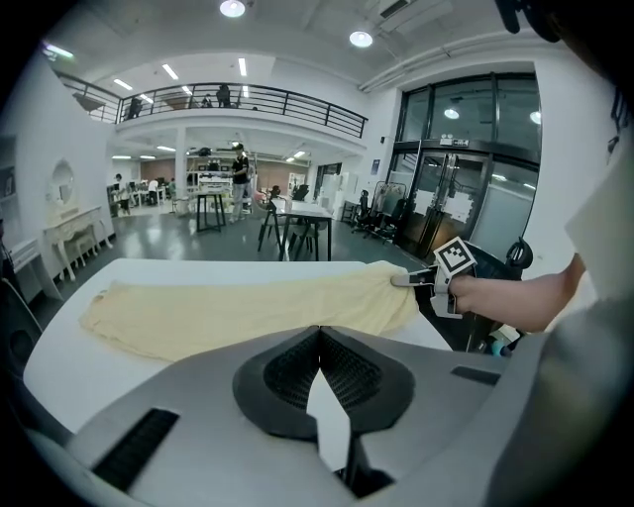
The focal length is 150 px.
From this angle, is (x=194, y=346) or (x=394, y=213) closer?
(x=194, y=346)

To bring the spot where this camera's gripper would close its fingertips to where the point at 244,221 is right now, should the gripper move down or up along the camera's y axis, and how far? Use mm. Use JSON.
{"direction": "up", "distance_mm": 842}

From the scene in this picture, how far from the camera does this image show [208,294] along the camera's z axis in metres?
0.36

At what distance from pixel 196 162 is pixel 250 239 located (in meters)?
3.34

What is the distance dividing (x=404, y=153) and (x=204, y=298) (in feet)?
16.25

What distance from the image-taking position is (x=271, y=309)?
0.36 metres

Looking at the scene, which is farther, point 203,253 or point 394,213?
point 394,213

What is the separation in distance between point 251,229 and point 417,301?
323.5 centimetres

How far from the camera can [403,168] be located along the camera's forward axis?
3.48 meters

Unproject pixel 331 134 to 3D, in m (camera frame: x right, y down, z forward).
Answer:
(0.394, -3.549, 3.766)

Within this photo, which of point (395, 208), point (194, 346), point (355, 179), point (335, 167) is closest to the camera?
point (194, 346)

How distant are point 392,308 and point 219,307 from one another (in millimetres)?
437

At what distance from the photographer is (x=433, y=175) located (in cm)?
267.9

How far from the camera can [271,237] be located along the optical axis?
2808 mm

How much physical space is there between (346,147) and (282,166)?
9.317ft

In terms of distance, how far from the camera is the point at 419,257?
318.0 cm

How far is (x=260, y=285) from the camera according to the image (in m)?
0.44

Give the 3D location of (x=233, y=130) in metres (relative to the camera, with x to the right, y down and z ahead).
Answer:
(-2.482, -3.610, 3.306)

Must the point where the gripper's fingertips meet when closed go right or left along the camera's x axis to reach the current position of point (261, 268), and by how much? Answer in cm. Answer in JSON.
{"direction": "left", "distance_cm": 21.9}

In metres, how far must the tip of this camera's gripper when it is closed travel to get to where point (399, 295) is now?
0.31

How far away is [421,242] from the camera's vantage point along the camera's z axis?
311.4cm

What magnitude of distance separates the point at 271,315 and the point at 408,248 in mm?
3930

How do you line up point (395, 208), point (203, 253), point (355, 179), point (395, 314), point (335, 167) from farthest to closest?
point (335, 167)
point (355, 179)
point (395, 208)
point (203, 253)
point (395, 314)

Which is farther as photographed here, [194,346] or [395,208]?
[395,208]

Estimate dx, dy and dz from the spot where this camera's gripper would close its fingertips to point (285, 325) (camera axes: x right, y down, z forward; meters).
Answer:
(-0.083, 0.115, 0.215)

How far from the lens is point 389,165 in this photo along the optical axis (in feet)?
12.47

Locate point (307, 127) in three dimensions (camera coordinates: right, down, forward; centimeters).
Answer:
(-29.6, -355.8, 349.0)
